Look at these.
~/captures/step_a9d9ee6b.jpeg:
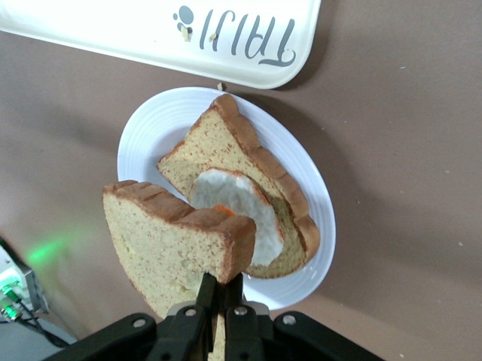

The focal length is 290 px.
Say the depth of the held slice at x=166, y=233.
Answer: 171mm or so.
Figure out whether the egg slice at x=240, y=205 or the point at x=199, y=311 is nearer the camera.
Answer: It looks like the point at x=199, y=311 is nearer.
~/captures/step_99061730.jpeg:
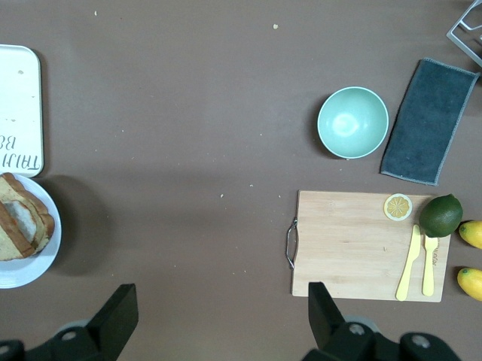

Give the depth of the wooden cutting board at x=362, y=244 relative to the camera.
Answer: About 619mm from the camera.
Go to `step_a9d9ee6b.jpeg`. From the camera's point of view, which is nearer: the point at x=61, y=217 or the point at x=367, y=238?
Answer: The point at x=367, y=238, it seems.
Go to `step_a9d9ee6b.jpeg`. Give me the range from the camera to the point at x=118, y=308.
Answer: The camera is 518mm from the point at x=118, y=308.
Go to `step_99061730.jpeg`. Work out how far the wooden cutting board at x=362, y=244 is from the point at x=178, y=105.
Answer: It comes to 486mm.
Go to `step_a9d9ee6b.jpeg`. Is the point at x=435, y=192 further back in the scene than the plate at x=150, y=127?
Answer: no
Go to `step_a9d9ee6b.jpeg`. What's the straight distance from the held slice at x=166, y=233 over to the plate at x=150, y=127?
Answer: They're about 120mm apart.
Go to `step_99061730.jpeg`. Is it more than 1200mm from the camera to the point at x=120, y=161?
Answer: no
